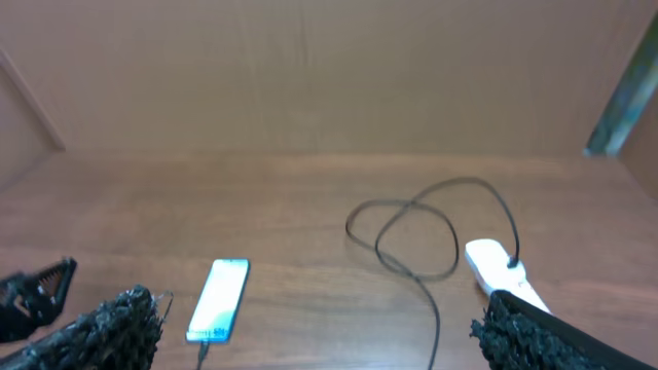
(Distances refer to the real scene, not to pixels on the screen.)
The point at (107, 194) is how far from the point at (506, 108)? approx 1033mm
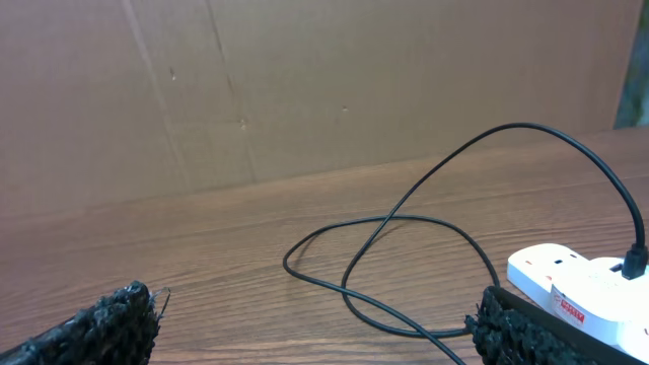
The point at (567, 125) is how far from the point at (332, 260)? approx 521mm
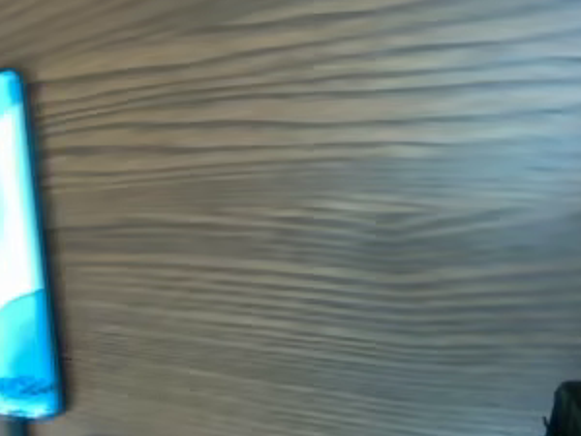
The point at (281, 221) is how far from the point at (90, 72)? approx 108mm
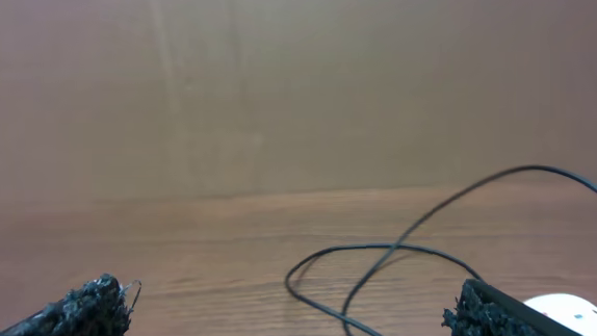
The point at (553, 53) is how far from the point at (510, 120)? approx 116mm
